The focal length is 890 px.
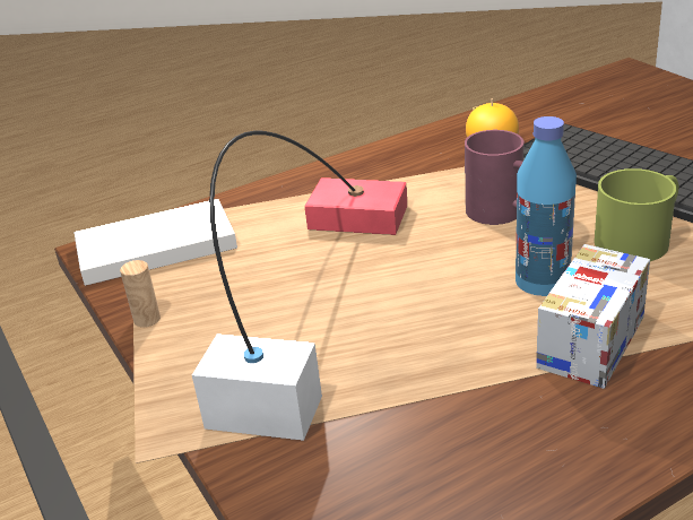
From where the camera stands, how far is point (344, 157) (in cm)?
129.7

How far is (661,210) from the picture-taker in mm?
970

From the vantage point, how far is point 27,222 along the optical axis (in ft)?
9.080

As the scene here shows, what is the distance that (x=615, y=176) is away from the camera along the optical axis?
1033 mm

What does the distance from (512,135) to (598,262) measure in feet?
0.890

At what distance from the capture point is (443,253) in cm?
105.5

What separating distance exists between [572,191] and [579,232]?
0.172 meters

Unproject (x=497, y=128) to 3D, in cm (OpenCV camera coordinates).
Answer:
(20.9, -18.2, 121.9)

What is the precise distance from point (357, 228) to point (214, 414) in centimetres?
36.4

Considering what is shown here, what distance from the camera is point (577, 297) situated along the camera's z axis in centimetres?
83.4

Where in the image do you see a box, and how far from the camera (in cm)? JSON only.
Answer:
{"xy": [591, 314], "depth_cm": 81.0}

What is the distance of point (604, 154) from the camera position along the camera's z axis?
1198mm

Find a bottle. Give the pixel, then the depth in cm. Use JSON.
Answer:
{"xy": [544, 210], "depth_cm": 90.9}

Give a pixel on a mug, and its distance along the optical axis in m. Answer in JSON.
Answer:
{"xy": [635, 219], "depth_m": 0.974}

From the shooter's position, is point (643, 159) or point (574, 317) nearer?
point (574, 317)

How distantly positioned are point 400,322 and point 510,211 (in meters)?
0.242

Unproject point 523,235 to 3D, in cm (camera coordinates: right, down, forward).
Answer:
(18.9, -2.6, 94.0)

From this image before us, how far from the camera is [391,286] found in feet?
3.305
